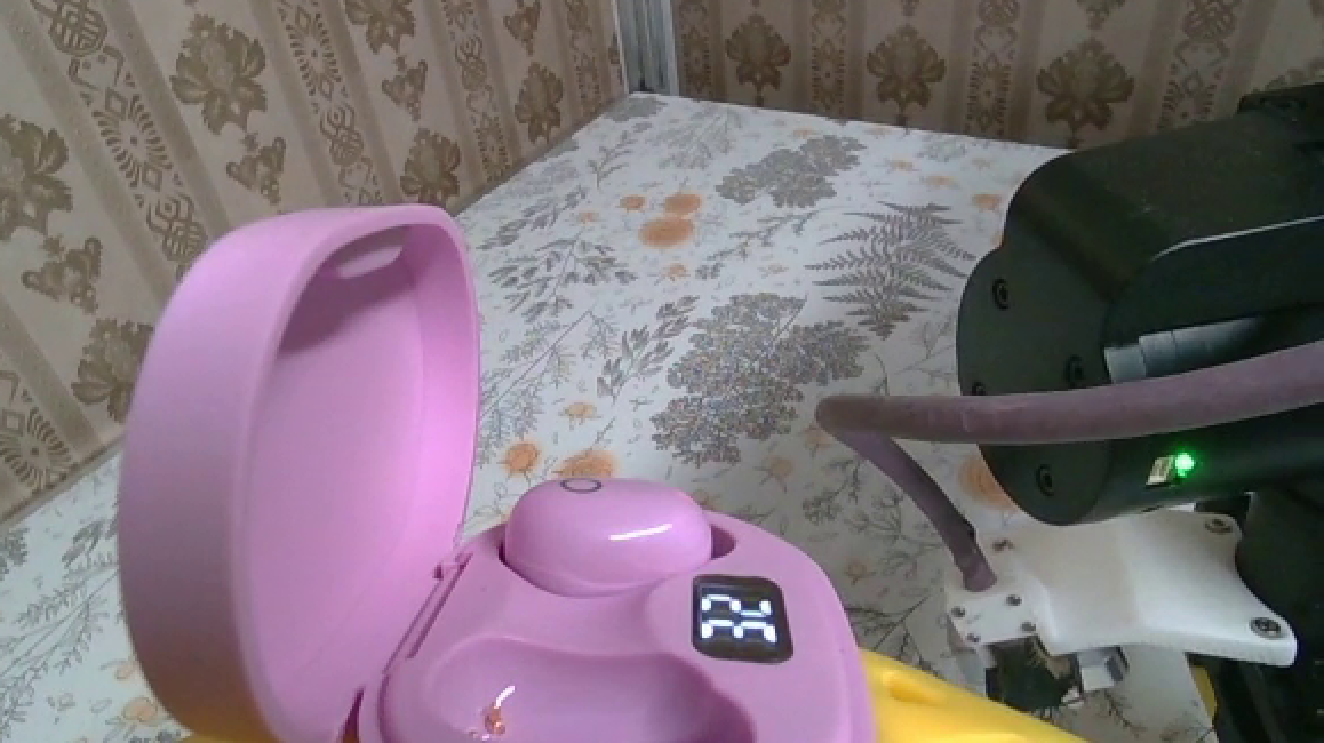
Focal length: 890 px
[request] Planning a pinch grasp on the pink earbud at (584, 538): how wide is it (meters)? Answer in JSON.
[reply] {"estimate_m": 0.012}
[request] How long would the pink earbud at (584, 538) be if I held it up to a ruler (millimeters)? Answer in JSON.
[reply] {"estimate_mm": 20}
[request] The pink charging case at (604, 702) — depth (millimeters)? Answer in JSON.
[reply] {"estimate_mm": 72}
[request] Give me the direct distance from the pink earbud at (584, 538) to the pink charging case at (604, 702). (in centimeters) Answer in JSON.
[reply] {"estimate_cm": 1.7}
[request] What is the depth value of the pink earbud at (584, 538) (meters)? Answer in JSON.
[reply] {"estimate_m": 0.085}
